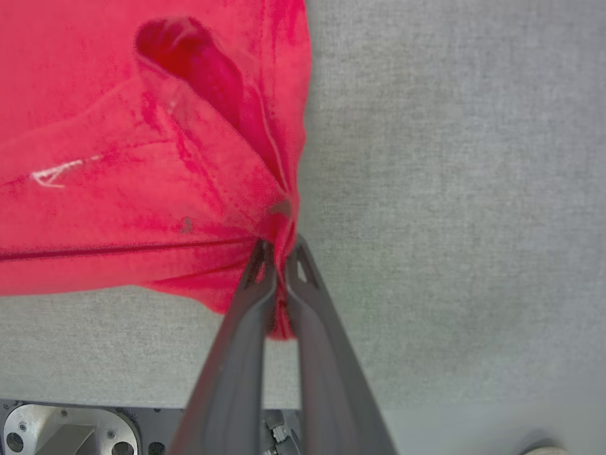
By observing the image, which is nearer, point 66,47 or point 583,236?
point 66,47

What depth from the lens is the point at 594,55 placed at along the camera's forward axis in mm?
127

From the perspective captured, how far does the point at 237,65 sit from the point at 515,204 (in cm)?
12.4

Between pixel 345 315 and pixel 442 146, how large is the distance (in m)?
0.080

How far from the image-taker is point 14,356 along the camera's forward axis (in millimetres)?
130

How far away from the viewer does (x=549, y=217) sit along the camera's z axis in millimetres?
135

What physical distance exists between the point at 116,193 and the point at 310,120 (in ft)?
0.265

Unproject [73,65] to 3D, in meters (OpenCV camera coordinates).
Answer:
(-0.086, -0.061, 0.106)

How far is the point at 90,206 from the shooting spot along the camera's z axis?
11.4 cm

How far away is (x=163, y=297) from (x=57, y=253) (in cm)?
4.7

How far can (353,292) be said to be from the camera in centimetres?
13.4

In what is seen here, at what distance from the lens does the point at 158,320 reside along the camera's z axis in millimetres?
132

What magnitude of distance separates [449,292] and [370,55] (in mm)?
102

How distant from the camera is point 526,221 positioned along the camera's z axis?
13.5 cm

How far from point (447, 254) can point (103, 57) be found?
0.156m

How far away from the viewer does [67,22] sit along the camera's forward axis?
0.103 m

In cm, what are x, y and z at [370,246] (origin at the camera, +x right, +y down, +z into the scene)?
(2.8, 0.8, 13.1)

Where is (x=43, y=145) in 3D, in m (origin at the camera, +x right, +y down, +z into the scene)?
(-0.099, -0.032, 0.108)

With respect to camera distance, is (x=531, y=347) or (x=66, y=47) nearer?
(x=66, y=47)

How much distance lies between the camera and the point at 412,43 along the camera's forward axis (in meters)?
0.120

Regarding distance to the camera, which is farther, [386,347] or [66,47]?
[386,347]
